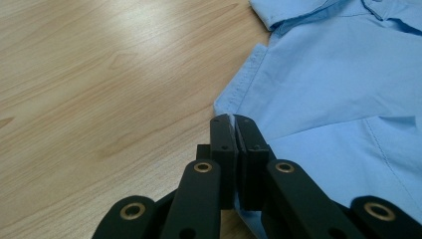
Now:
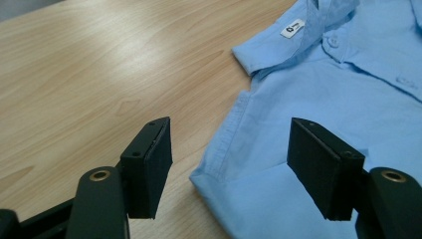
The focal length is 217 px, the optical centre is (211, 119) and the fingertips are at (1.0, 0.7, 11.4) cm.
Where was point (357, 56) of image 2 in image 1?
[406, 12]
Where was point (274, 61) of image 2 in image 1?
[300, 11]
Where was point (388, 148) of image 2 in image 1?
out of view
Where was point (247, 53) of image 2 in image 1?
[268, 3]
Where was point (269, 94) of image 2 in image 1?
[291, 51]
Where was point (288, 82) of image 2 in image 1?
[315, 37]
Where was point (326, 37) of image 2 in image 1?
out of view
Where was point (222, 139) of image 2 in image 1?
[230, 100]
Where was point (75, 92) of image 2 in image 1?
[66, 41]
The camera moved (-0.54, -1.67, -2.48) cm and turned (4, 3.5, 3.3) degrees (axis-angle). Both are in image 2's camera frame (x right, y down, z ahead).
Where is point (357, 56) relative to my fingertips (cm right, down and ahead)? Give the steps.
Same point in image 1: (406, 12)
Lens distortion: small
Corrected for the turn = (406, 12) rotated by (-4, -3.5, -3.3) degrees = (372, 25)
Parallax in y = 25 - 56 = -31 px
Pixels from centre = 25 - 119 = -94 px
Depth = (focal length * move down - pixels from centre * move ahead) / parallax = (217 * (-1.67) - (-94) * (-2.48)) / (-31) = (-362.39 - 233.12) / (-31) = -595.51 / (-31) = 19.2 cm
Right of the camera: about 13.1 cm
Down from the camera: about -5.7 cm
Offset = (right, down, depth) - fingertips = (13.1, -5.7, 19.2) - (1.0, 0.7, 11.4) = (12.1, -6.4, 7.8) cm
Between the fingers? no
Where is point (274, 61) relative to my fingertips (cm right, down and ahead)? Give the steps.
Same point in image 1: (300, 11)
Lens distortion: small
Corrected for the turn = (300, 11) rotated by (-4, -3.5, -3.3) degrees = (277, 27)
Parallax in y = 27 - 61 = -34 px
Pixels from centre = 27 - 119 = -92 px
Depth = (focal length * move down - pixels from centre * move ahead) / parallax = (217 * (-1.67) - (-92) * (-2.48)) / (-34) = (-362.39 - 228.16) / (-34) = -590.55 / (-34) = 17.4 cm
Right of the camera = (x - centre x) * depth / focal length = (274 - 211) * 17.4 / 217 = 5.1 cm
Down from the camera = (y - centre y) * depth / focal length = (61 - 119) * 17.4 / 217 = -4.7 cm
Offset = (right, down, depth) - fingertips = (5.1, -4.7, 17.4) - (1.0, 0.7, 11.4) = (4.1, -5.4, 6.0) cm
Between the fingers? no
